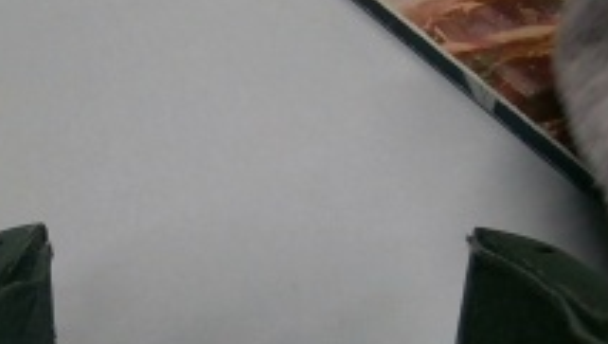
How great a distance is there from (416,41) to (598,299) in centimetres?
15.1

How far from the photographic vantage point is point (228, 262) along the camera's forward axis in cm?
14.8

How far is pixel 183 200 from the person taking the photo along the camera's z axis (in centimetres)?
15.8

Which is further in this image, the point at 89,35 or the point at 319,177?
the point at 89,35

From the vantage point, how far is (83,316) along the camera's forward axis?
0.427 feet

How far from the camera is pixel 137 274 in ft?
0.462

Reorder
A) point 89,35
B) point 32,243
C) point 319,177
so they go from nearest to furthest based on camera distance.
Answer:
point 32,243
point 319,177
point 89,35

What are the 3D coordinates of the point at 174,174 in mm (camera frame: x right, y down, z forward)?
(-35, 1, 164)

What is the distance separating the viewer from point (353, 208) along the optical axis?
0.168 metres

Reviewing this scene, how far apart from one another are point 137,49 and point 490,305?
5.61 inches

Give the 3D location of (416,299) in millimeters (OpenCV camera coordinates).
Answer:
(26, 31, 152)

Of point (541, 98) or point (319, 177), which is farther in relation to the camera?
point (541, 98)

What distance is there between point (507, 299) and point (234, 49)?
138mm

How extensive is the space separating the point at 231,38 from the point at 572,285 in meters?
0.150

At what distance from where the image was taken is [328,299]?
147 millimetres

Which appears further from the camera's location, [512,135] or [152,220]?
[512,135]

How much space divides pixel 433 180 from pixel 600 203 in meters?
0.047

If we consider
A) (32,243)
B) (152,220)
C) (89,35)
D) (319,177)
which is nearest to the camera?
(32,243)

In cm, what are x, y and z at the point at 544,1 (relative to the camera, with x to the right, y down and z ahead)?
(8.4, -6.0, 24.4)

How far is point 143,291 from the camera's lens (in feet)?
0.453

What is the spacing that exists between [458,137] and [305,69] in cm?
5.1

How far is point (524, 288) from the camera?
8.7 centimetres

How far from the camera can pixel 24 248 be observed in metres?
0.082
